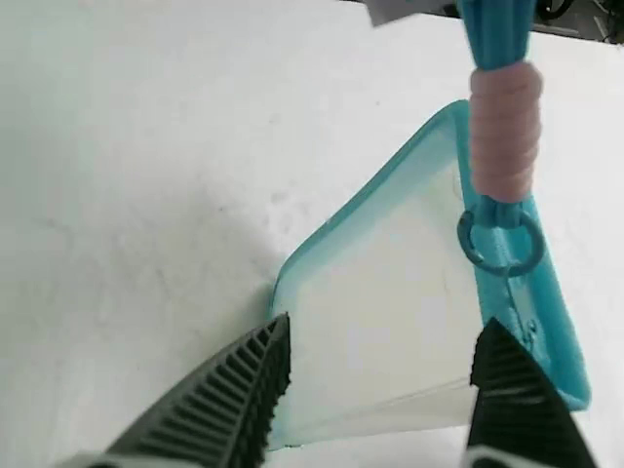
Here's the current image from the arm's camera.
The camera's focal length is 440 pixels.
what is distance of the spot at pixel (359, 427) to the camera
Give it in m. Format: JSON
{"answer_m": 0.301}
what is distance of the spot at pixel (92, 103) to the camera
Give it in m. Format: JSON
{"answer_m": 0.377}
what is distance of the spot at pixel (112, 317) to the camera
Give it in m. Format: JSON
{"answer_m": 0.304}
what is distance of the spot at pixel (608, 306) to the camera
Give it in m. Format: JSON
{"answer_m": 0.385}
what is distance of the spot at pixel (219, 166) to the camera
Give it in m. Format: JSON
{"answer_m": 0.373}
